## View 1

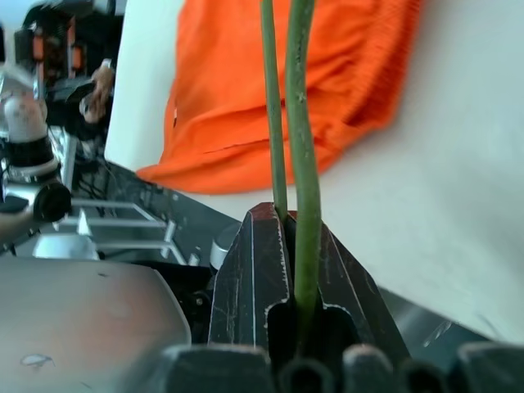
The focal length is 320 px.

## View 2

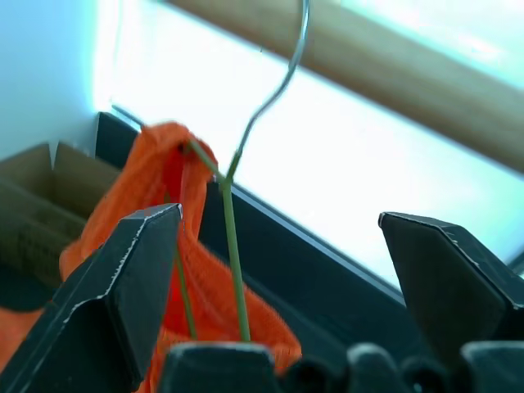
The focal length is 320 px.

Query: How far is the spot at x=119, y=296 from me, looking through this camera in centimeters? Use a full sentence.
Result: In camera coordinates, the spot at x=119, y=296 has a depth of 6.1 cm.
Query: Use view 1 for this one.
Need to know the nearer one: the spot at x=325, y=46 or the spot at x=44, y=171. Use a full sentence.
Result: When the spot at x=325, y=46 and the spot at x=44, y=171 are compared by distance to the camera, the closer is the spot at x=325, y=46.
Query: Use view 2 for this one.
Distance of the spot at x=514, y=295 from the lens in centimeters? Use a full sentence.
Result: The spot at x=514, y=295 appears at a camera distance of 6.1 cm.
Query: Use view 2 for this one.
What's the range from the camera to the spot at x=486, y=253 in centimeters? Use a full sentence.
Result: The z-distance from the camera to the spot at x=486, y=253 is 7.1 cm.
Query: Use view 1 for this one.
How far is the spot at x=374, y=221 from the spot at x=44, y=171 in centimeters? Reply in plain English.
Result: Straight-line distance, the spot at x=374, y=221 to the spot at x=44, y=171: 47.0 cm.
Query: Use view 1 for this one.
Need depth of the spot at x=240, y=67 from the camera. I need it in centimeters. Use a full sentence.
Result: The range from the camera to the spot at x=240, y=67 is 31.3 cm.
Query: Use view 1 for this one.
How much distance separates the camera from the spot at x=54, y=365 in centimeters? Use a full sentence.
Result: In camera coordinates, the spot at x=54, y=365 has a depth of 23.0 cm.
